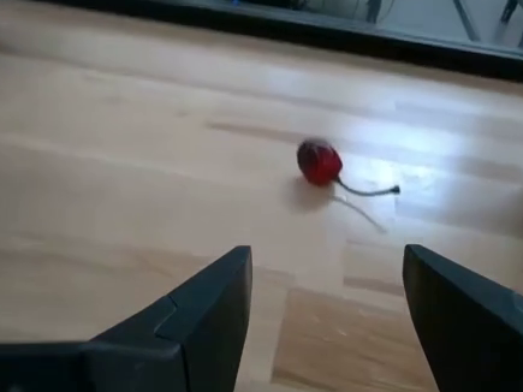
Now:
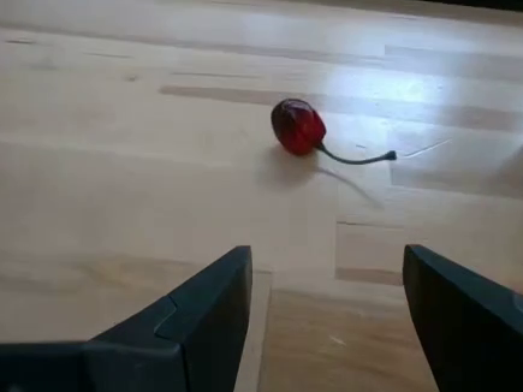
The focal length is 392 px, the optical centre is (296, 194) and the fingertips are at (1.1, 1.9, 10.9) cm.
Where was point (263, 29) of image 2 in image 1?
[294, 82]
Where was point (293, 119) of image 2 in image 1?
[315, 155]
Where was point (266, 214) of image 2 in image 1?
[287, 230]
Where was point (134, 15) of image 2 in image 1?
[187, 63]
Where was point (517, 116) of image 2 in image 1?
[507, 168]
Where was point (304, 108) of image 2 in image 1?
[325, 146]
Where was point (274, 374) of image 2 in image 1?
[289, 353]
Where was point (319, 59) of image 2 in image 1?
[340, 110]
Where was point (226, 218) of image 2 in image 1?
[253, 230]
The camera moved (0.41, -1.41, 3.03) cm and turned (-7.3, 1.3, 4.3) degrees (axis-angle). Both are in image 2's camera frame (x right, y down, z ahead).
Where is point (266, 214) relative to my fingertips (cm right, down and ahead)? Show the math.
Same point in image 1: (287, 230)
Lens distortion: small
With the camera's turn undone = (287, 230) rotated by (7.3, -1.3, -4.3) degrees = (279, 181)
Shift in y = 181 - 214 = -33 px
Pixels from centre = 181 - 194 = -13 px
Depth = (focal length * move down - pixels from centre * move ahead) / shift = (392 * (-1.41) - (-13) * 3.03) / (-33) = (-552.72 - (-39.39)) / (-33) = -513.33 / (-33) = 15.6 cm
Right of the camera = (x - centre x) * depth / focal length = (266 - 296) * 15.6 / 392 = -1.2 cm
Down from the camera = (y - centre y) * depth / focal length = (214 - 194) * 15.6 / 392 = 0.8 cm
From the fingertips = (right, down, depth) - fingertips = (-1.2, 0.8, 15.6) - (1.1, 1.9, 10.9) = (-2.3, -1.1, 4.7) cm
Between the fingers? no
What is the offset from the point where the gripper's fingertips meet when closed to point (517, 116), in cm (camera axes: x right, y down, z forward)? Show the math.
Same point in image 1: (507, 168)
Lens distortion: small
With the camera's turn undone = (507, 168) rotated by (7.3, -1.3, -4.3) degrees = (495, 102)
Shift in x = 495 - 517 = -22 px
Pixels from centre = 495 - 296 = 199 px
Depth = (focal length * move right - pixels from centre * move ahead) / shift = (392 * 0.41 - 199 * 3.03) / (-22) = (160.72 - 602.97) / (-22) = -442.25 / (-22) = 20.1 cm
Right of the camera = (x - centre x) * depth / focal length = (517 - 296) * 20.1 / 392 = 11.3 cm
Down from the camera = (y - centre y) * depth / focal length = (116 - 194) * 20.1 / 392 = -4.0 cm
From the fingertips = (right, down, depth) - fingertips = (11.3, -4.0, 20.1) - (1.1, 1.9, 10.9) = (10.2, -5.9, 9.2) cm
Between the fingers? no
